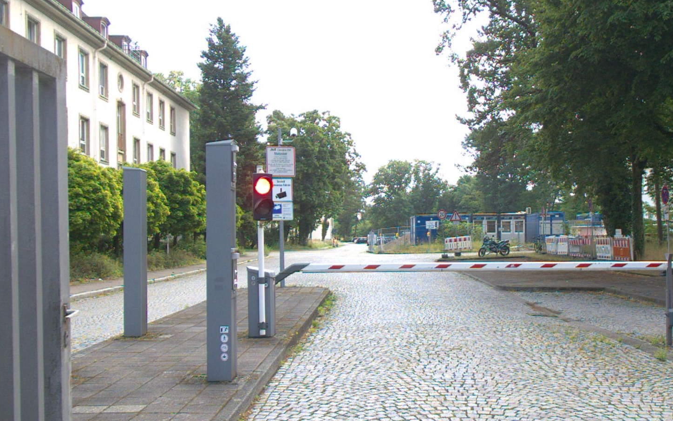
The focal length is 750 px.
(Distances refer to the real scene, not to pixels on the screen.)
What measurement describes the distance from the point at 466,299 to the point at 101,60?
32531mm

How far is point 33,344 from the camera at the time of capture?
2.99 metres

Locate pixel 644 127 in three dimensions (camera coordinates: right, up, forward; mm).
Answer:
(9440, 2438, 22520)

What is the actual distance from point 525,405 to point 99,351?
5.26 metres

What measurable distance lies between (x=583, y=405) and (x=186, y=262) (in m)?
36.6

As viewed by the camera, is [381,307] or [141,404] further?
[381,307]

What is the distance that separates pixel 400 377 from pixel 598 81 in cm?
1669

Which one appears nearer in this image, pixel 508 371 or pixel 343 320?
pixel 508 371

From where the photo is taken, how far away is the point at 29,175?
3.00 metres

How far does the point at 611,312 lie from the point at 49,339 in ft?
44.2

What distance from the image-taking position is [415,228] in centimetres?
6501

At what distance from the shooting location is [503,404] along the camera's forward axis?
6491mm

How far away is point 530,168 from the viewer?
44474 millimetres

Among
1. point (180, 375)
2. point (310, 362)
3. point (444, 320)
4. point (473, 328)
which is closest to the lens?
point (180, 375)

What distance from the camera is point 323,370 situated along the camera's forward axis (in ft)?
27.3

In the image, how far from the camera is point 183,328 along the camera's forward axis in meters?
11.1

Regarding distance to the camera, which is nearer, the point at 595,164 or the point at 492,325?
the point at 492,325

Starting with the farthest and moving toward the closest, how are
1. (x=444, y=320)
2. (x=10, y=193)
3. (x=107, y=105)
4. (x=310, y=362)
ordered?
(x=107, y=105) → (x=444, y=320) → (x=310, y=362) → (x=10, y=193)

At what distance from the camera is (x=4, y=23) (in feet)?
9.15

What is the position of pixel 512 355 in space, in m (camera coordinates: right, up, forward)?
(2.20, -1.72, 9.21)

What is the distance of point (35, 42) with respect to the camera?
299cm

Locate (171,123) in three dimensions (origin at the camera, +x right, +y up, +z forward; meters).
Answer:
(-12.85, 6.44, 59.78)

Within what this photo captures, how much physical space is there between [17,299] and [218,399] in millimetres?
3826
